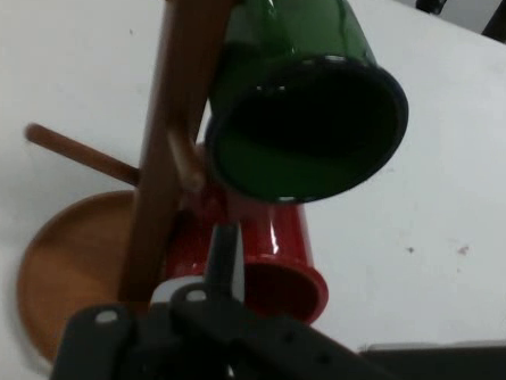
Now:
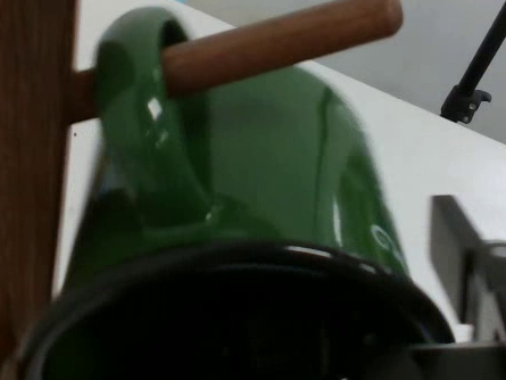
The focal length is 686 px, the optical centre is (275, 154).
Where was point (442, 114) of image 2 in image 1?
[417, 6]
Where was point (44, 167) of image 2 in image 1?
[220, 27]
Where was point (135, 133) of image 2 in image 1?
[264, 8]
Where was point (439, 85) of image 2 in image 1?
out of view
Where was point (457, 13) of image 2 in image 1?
out of view
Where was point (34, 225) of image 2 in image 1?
[210, 57]
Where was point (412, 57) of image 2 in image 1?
out of view
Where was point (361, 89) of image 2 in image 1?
out of view
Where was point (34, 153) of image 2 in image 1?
[217, 19]
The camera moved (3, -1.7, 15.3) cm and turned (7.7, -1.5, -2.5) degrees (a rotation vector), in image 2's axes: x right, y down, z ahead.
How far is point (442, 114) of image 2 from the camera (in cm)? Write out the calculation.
Same point in image 1: (417, 6)
Lens distortion: small
With the camera's turn undone = (417, 6) rotated by (-7.7, 1.5, 2.5) degrees = (437, 106)
Shift in y = 106 − 114 = -8 px, too small to triangulate
Depth ≈ 78.2 cm
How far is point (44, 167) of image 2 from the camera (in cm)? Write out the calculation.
Same point in image 1: (220, 27)
Lens distortion: small
With the camera's turn undone = (220, 27) rotated by (-7.7, 1.5, 2.5) degrees = (242, 119)
Shift in x = 242 − 44 = 198 px
Pixels from centre = 242 − 275 = -33 px
Depth = (focal length × move right − pixels from centre × move ahead) ÷ shift = (686 × 3 − (-33) × 15.3) ÷ 198 = (2058 − (-504.9)) ÷ 198 = 2562.9 ÷ 198 = 12.9 cm
